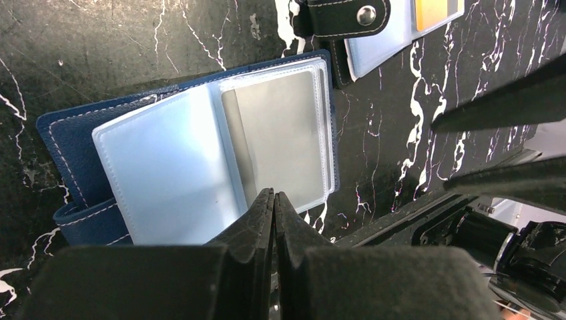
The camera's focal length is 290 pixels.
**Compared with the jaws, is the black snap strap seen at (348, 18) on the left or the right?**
Right.

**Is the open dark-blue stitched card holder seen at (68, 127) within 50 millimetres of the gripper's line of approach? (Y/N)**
N.

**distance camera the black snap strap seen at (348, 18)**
153 millimetres.

